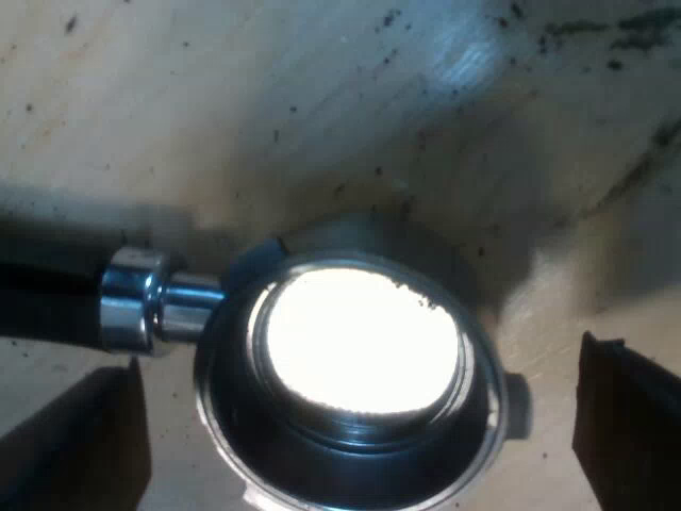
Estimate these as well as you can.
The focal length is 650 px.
1. Give me the direct distance from the holder @ column 341, row 458 to the surface at column 420, row 134.
7.1 centimeters.
2. how far is it the surface at column 229, row 424 to the surface at column 593, row 466
6.9 centimeters.
3. Depth ordering question: the surface at column 425, row 475 in front of the surface at column 53, row 478 relative to the camera? (yes/no)
No.
4. Depth to the holder @ column 341, row 458, please.
14.0 centimeters.
5. Of the surface at column 420, row 134 and the surface at column 593, row 466, which is a longer way from the camera?
The surface at column 420, row 134.
6. distance from camera to the surface at column 229, row 424?
13.3 centimeters.
7. Let me know the depth of the surface at column 501, row 129.
13.3 centimeters.
8. Let me know the depth of the surface at column 288, row 97.
14.1 centimeters.
